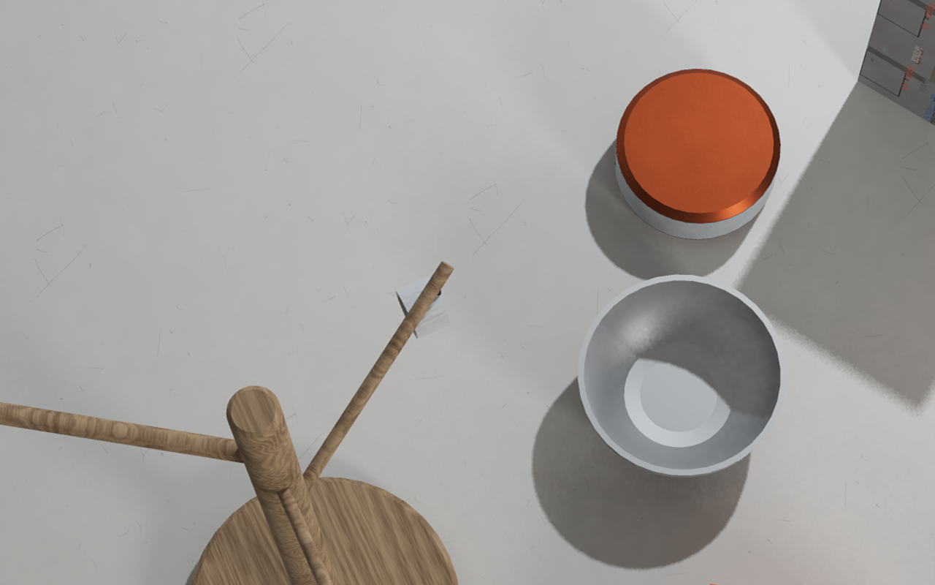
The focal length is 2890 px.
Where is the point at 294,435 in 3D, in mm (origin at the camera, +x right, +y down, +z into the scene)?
(-89, 73, 1486)

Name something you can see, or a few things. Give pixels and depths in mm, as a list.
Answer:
- can (697,153): 1490 mm
- bowl (681,375): 1487 mm

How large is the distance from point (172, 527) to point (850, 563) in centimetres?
34.4

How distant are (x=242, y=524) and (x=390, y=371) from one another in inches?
4.41

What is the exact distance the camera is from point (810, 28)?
5.076 feet

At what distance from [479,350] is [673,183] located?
132 mm

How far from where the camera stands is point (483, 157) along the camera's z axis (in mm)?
1529

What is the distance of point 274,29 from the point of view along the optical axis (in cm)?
155.4

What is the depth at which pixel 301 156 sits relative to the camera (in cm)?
153.2

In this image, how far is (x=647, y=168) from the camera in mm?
1488

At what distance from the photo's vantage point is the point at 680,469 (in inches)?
57.16

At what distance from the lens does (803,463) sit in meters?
1.476

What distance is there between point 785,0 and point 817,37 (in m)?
0.027

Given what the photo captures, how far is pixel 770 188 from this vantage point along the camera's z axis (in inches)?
58.92

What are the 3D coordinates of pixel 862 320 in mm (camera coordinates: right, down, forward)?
(204, 15, 1498)
